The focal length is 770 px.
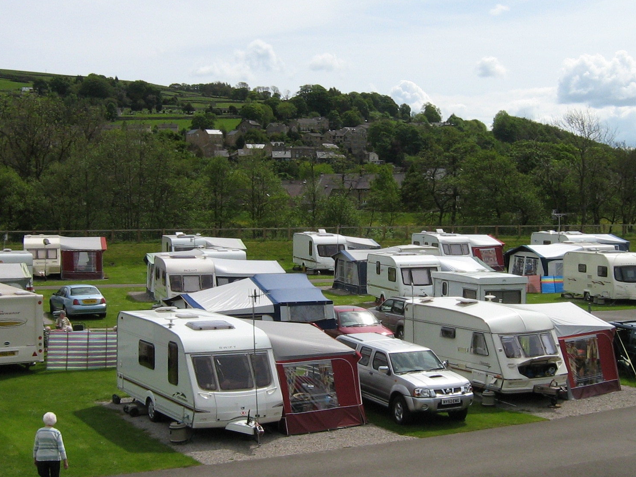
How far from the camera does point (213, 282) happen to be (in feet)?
108

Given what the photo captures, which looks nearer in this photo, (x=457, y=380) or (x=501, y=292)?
(x=457, y=380)

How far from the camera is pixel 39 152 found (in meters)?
69.6

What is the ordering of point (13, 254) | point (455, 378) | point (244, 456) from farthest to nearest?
1. point (13, 254)
2. point (455, 378)
3. point (244, 456)

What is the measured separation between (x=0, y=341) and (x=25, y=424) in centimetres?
526

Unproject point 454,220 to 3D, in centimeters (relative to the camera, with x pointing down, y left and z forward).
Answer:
(-164, -1268, 7175)

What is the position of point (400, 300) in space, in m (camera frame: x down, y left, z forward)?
(1.94, -2.58, 24.28)

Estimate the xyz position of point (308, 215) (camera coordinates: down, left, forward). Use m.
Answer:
(-1.89, 0.75, 62.99)

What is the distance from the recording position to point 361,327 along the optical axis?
2326 cm

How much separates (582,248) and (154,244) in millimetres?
29937

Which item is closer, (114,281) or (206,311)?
(206,311)

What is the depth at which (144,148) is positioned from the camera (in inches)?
2439

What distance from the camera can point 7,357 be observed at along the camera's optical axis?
72.4 ft

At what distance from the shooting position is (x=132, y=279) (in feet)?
146

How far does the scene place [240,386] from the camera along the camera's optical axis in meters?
16.4

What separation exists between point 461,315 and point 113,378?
10087mm

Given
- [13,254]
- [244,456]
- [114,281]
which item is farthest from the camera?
[114,281]

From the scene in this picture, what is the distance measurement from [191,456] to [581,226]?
55.4 m

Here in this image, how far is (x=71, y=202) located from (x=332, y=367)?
47.4 m

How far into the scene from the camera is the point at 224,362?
54.0 feet

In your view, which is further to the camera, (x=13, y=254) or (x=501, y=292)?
(x=13, y=254)

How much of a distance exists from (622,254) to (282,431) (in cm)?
2422

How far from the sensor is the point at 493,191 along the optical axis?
66.7m
